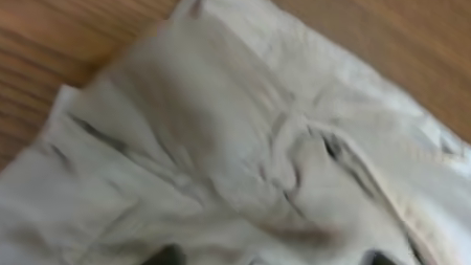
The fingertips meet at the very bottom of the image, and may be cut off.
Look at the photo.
The lateral shift required before the jaws line up with the grey garment located at <240, 148> is 2 centimeters to the left.
For the fingertips to be even with the grey garment located at <240, 148>, the arm must advance 9 centimeters.
